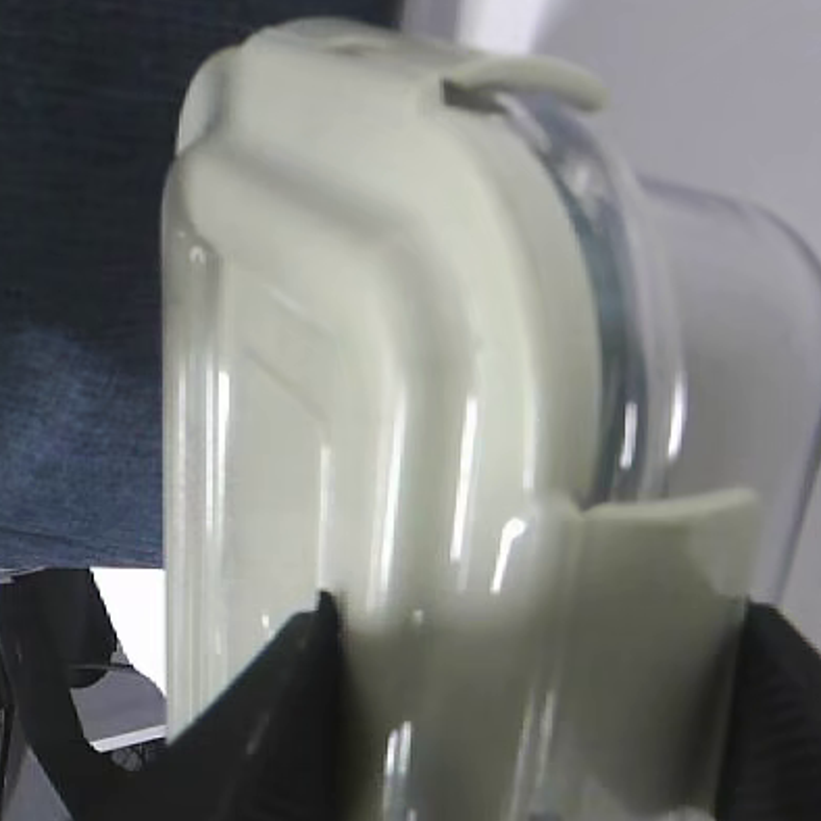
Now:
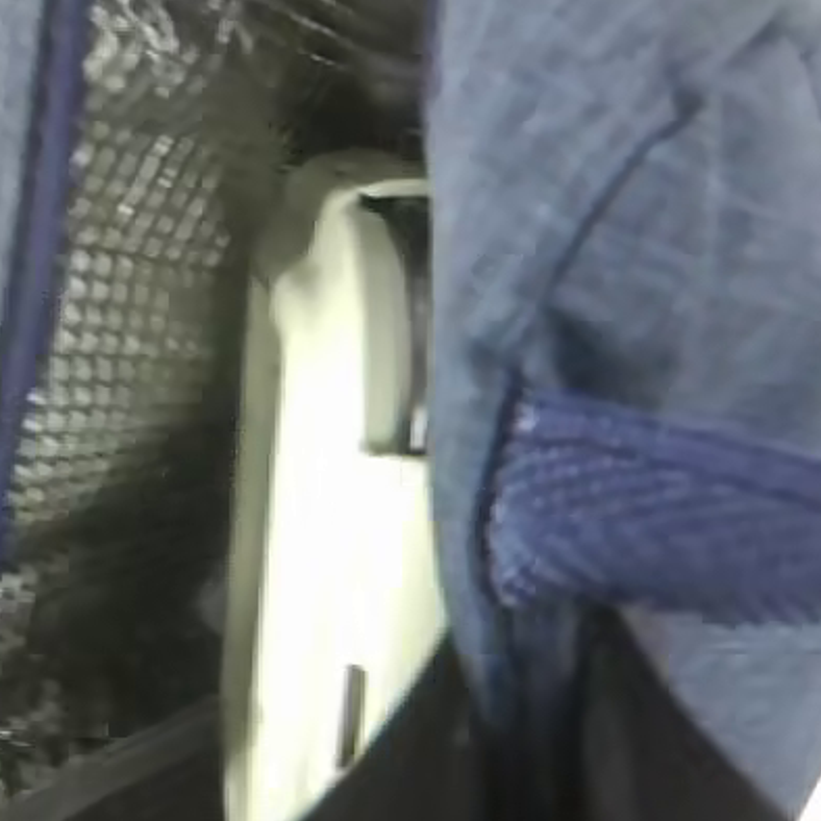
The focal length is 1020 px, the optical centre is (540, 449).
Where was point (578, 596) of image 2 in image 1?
moved
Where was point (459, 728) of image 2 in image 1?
on the gripper
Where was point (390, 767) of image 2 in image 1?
on the gripper
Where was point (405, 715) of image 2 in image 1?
on the gripper
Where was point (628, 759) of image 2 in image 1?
on the gripper
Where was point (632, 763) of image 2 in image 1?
on the gripper
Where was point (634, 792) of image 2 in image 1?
on the gripper
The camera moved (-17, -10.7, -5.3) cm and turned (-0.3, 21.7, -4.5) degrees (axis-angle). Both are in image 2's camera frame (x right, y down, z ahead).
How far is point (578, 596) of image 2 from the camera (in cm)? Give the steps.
Same point in image 1: it moved, so can't triangulate
Depth by eye ≈ 10.7 cm
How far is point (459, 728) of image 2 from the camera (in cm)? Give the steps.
Same point in image 1: it moves with the camera, so can't triangulate
Depth by eye ≈ 8.8 cm
